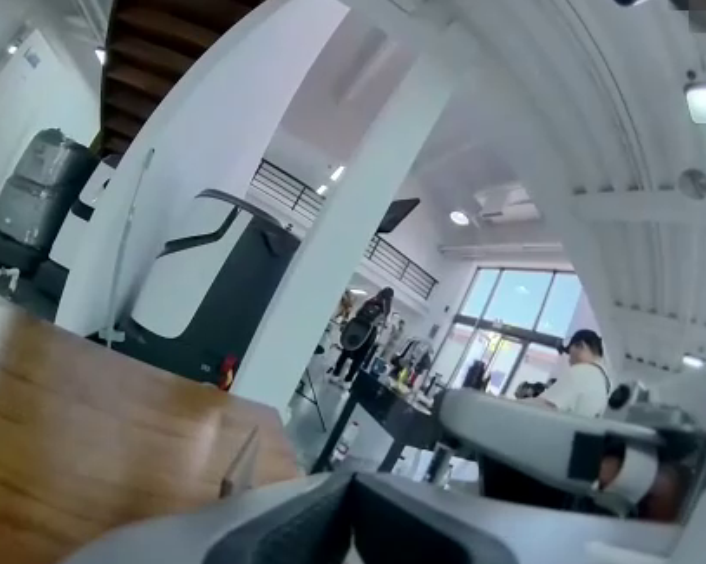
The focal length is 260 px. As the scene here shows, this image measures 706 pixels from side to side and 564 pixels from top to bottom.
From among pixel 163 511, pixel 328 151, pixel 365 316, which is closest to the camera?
pixel 163 511

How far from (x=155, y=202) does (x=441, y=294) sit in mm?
7679

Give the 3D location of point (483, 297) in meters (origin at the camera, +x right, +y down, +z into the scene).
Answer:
(3.832, 0.352, 7.361)

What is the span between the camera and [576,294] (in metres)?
5.233

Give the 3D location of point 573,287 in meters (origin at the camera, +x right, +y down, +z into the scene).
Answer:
(5.309, -0.125, 5.391)

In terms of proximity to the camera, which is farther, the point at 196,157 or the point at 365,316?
the point at 365,316

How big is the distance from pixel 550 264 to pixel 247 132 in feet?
23.676

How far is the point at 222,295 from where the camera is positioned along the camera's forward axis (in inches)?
48.11

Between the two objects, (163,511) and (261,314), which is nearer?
(163,511)

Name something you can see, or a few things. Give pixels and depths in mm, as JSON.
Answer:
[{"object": "holder", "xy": [240, 464], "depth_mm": 121}]

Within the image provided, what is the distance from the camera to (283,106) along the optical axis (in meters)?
3.026

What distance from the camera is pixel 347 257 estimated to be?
40.58 inches

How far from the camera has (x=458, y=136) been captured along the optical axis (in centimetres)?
565.9

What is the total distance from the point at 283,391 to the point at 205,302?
2.049 feet

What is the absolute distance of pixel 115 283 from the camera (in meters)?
0.857

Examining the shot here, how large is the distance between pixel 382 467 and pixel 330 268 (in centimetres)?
79.9

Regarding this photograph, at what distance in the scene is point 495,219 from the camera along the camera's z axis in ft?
22.461

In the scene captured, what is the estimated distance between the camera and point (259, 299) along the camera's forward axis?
1.278 metres
